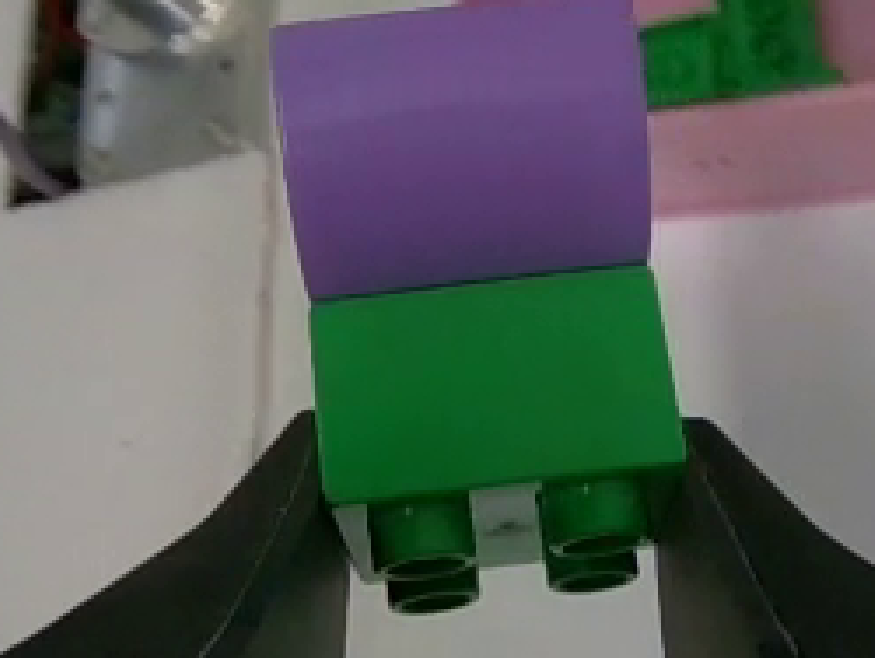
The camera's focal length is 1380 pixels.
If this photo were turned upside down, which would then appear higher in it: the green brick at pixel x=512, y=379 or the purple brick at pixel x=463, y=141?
The green brick.
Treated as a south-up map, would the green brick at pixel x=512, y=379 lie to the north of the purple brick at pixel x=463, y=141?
Yes.
